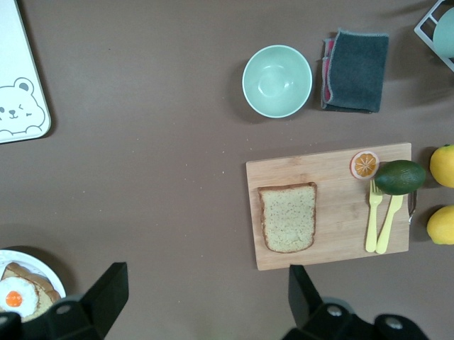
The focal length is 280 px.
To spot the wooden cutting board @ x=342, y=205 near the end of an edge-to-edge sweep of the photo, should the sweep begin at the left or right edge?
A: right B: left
B

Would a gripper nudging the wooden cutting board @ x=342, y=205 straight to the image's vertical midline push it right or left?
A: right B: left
B

